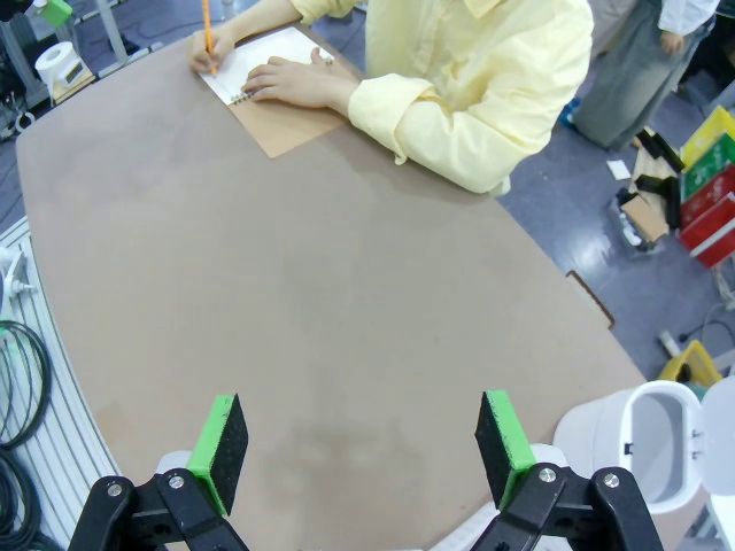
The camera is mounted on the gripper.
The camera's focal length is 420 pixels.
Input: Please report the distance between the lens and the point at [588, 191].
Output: 1.799 meters
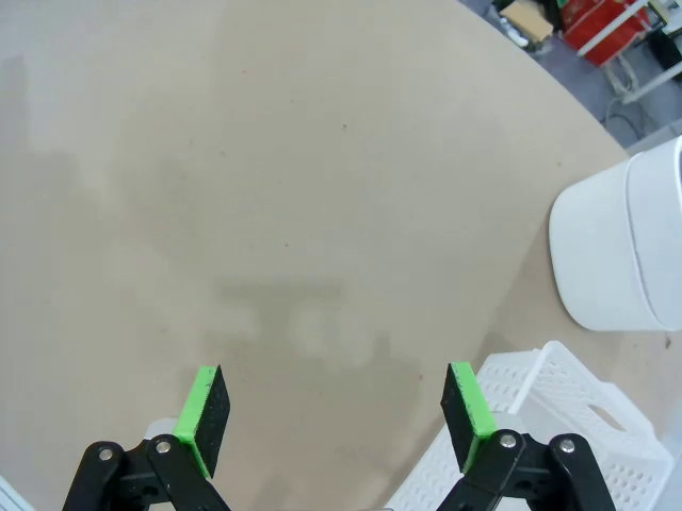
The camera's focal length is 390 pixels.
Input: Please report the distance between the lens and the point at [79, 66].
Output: 0.237 meters
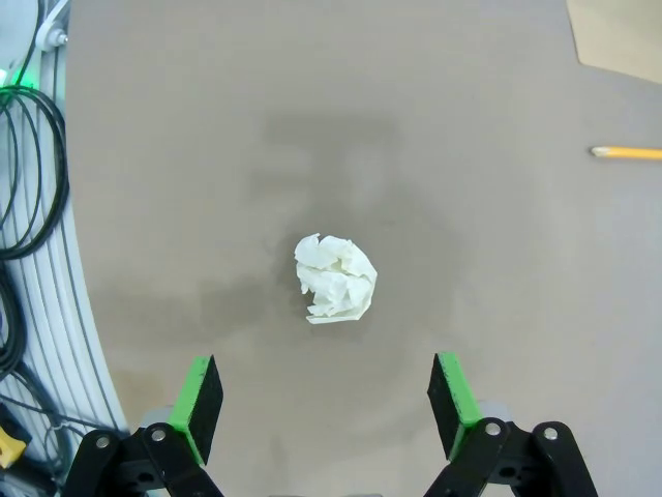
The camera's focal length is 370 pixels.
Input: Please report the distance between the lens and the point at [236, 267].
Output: 0.225 meters
